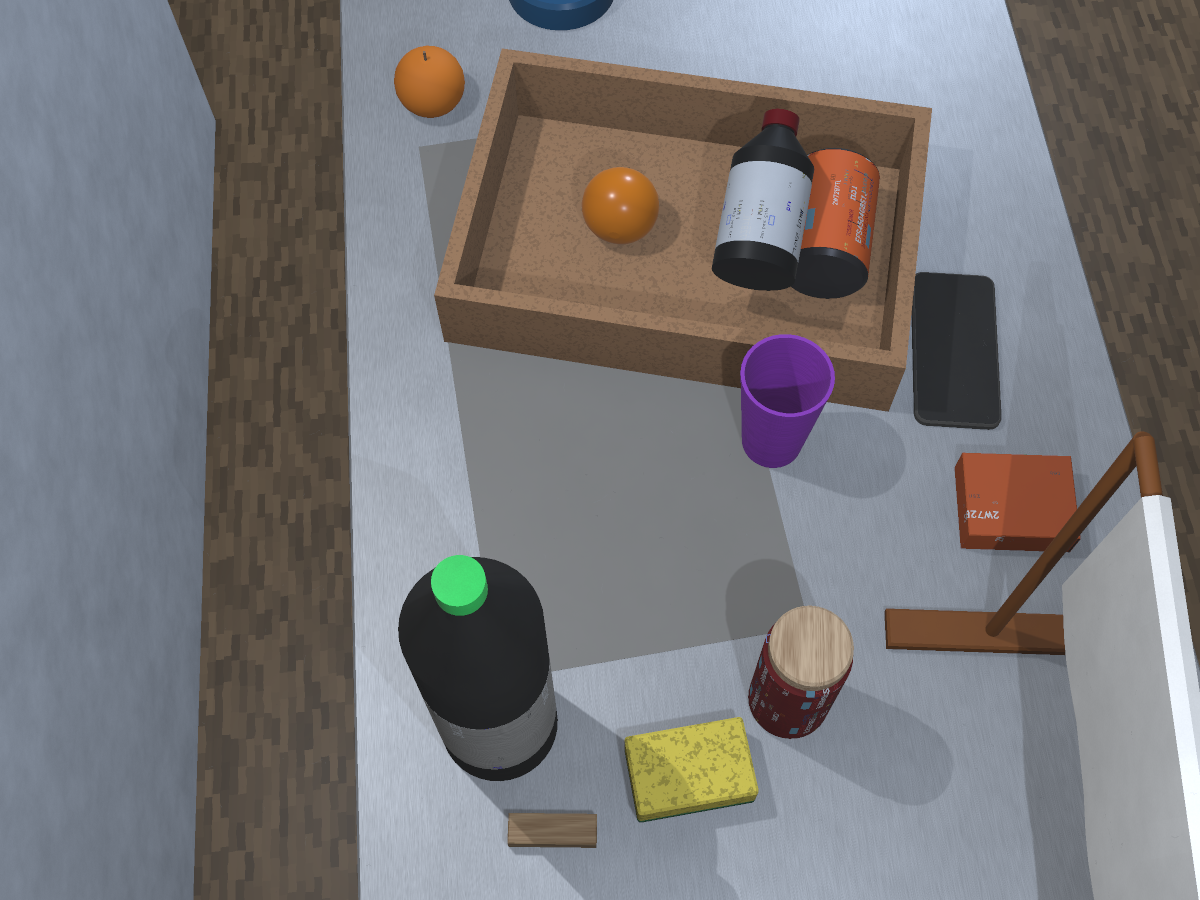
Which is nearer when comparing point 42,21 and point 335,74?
point 42,21

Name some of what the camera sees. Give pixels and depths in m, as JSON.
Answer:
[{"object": "block", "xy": [552, 830], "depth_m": 0.993}, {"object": "phone", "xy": [955, 351], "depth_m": 1.167}]

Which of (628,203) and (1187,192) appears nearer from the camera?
(628,203)

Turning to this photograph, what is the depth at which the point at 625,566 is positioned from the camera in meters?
1.095

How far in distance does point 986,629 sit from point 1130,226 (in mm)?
1192

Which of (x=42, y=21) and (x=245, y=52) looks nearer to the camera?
(x=42, y=21)

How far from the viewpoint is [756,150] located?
1116mm

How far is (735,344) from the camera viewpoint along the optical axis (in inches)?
43.29

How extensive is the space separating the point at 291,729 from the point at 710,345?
2.919 feet

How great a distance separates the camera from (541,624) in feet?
2.720

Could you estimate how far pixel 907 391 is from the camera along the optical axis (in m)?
1.161

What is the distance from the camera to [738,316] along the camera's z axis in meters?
1.190

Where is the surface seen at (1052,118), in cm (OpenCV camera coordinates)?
(69.5, -50.9, 212.5)

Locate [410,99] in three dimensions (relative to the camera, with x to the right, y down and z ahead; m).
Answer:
(-0.171, -0.316, 1.249)

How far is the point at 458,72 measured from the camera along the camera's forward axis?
1.254 meters

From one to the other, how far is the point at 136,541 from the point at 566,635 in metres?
0.683

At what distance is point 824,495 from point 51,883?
2.466 ft

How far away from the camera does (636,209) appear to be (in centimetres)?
117.0
